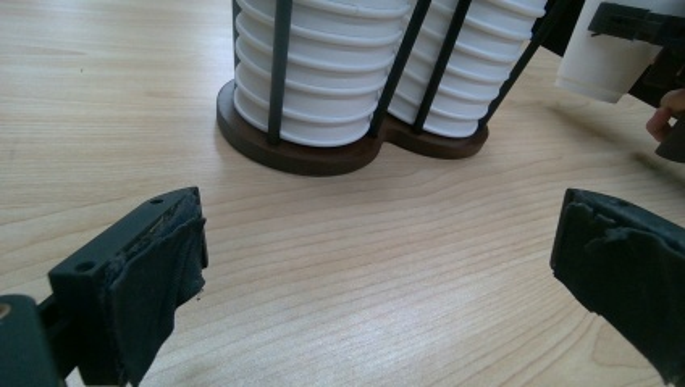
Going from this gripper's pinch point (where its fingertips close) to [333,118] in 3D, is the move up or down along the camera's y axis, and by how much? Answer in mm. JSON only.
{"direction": "up", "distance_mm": 47}

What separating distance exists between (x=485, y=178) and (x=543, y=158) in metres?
0.082

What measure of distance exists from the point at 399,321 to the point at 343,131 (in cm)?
10.4

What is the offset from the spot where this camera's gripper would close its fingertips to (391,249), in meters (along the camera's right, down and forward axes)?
(0.014, 0.019, 0.056)

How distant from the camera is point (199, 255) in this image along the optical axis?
86mm

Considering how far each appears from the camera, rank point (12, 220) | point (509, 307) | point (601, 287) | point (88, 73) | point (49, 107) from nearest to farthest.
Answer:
point (601, 287)
point (12, 220)
point (509, 307)
point (49, 107)
point (88, 73)

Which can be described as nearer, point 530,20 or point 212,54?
point 530,20

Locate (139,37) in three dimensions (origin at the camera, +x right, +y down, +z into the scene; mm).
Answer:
(-160, -124, 275)

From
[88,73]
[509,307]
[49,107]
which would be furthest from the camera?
[88,73]

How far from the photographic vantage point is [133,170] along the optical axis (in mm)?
168

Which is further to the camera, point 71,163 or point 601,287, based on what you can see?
point 71,163

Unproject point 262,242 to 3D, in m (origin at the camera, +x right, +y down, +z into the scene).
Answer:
(-0.035, 0.022, 0.154)

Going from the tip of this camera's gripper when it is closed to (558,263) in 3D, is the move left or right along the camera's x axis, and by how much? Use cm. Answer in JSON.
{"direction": "right", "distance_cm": 4.5}

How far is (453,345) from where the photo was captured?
0.455 ft

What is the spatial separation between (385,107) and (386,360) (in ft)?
0.454

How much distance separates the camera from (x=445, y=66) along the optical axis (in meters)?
0.208

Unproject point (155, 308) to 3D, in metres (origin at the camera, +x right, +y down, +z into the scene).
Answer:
(-0.037, 0.023, 0.070)

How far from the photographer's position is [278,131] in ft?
0.604

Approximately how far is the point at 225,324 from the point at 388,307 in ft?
0.210

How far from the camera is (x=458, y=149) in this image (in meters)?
0.242

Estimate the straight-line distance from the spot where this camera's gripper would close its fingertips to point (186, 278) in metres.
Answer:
0.057

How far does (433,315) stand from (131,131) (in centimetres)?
18.0

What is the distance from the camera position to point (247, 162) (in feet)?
0.632

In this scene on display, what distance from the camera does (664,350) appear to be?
0.217 feet

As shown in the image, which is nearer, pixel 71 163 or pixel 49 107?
pixel 71 163

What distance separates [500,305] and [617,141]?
1.021 ft

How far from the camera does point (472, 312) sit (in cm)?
15.4
